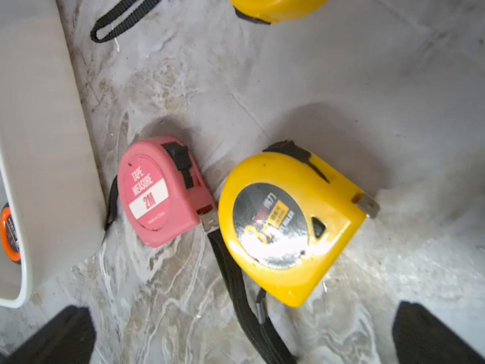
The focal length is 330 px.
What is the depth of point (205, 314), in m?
0.208
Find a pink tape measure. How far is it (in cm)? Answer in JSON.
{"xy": [159, 187], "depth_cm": 18.4}
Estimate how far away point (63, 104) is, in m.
0.241
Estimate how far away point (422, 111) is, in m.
0.119
